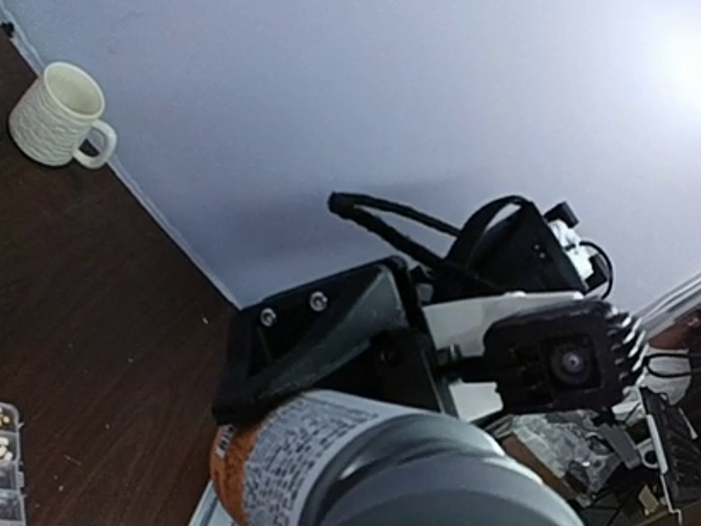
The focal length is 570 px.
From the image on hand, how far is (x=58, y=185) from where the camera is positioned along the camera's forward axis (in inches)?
25.13

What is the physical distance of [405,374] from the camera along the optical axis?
0.205m

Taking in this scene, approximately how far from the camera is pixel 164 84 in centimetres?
74.0

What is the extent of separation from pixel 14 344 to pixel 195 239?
1.202 ft

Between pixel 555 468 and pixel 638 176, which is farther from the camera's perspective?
pixel 555 468

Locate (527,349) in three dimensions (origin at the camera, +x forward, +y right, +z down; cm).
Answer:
(18.7, 6.0, 2.9)

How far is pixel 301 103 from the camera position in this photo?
0.715 meters

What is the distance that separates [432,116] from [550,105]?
14.6cm

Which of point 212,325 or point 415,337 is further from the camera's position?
point 212,325

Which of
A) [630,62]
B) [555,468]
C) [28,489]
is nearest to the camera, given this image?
[28,489]

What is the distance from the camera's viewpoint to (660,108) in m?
0.621

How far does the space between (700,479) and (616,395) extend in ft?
2.387

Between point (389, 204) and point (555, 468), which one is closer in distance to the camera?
point (389, 204)

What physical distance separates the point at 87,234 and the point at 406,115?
1.350 feet

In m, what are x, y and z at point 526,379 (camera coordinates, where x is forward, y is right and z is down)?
(0.189, 0.060, 0.040)

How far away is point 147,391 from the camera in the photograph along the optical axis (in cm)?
58.0

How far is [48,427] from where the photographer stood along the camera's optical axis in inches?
18.16

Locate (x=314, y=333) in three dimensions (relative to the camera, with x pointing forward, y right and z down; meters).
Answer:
(0.175, -0.011, 0.021)

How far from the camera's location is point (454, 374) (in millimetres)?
223

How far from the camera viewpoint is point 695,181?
0.646 m

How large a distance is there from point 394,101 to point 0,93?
0.509 meters

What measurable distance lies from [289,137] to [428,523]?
0.696 meters

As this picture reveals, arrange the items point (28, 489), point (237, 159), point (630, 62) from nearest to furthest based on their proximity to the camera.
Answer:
point (28, 489), point (630, 62), point (237, 159)
